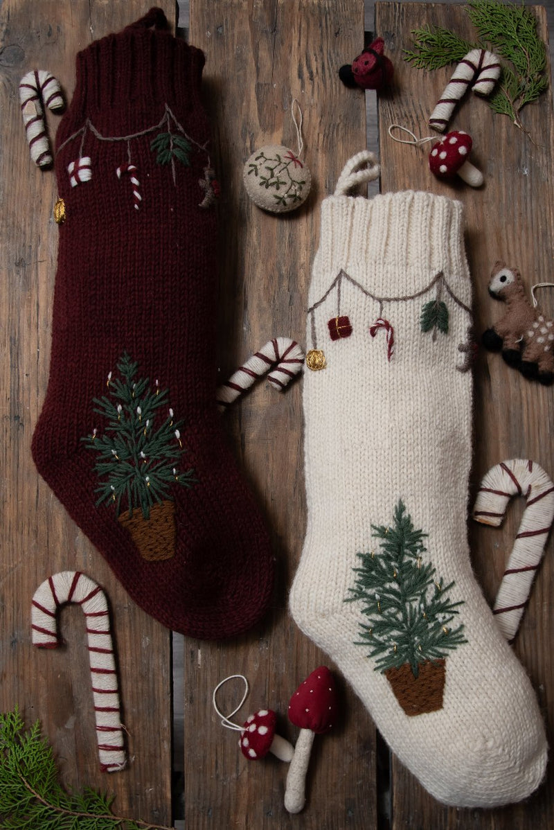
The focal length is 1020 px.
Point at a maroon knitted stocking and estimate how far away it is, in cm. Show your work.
Pixel: (147, 343)
Edge pixels: (117, 34), (172, 627)
Apparent size = √((172 - 117)² + (627 - 34)²) = 596 px
Physical size ≈ 50.2 cm
Distance = focal length · physical size / apparent size = 1020 · 50.2 / 596 = 85.9 cm
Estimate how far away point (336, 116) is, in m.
0.945
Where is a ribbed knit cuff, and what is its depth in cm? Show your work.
Pixel: (392, 244)
Edge pixels: (321, 242), (464, 247)
Apparent size = √((464 - 321)² + (247 - 242)²) = 143 px
Physical size ≈ 12.1 cm
Distance = focal length · physical size / apparent size = 1020 · 12.1 / 143 = 86.3 cm
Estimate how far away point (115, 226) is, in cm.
85.2
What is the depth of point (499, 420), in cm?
91.4
